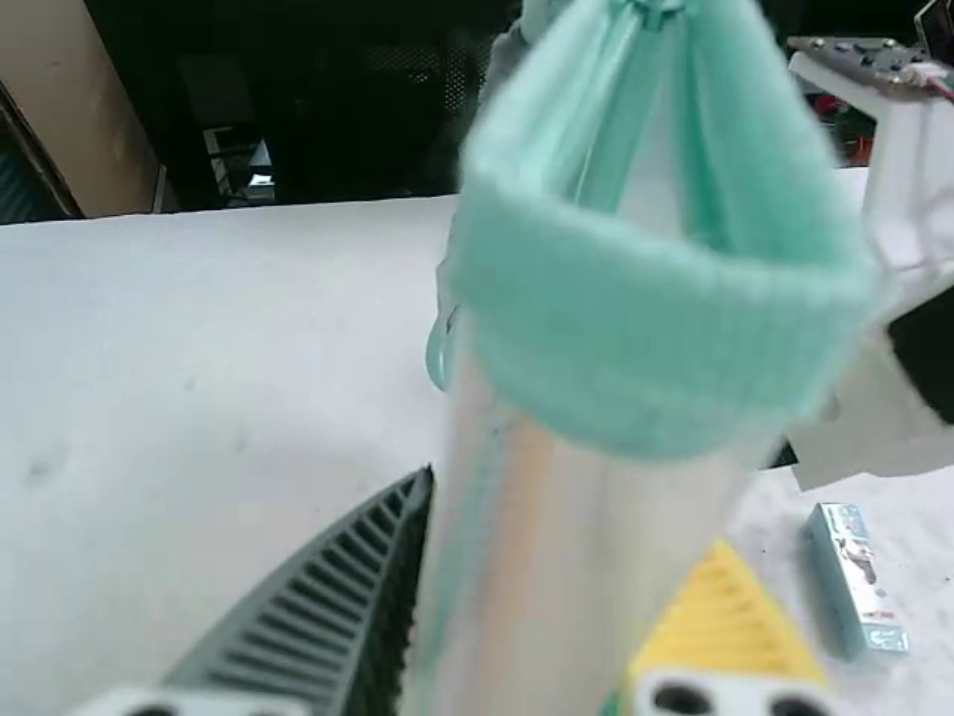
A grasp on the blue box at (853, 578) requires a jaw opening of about 2 cm.
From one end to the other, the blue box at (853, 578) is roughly 6 cm.
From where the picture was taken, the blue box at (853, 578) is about 24 cm away.
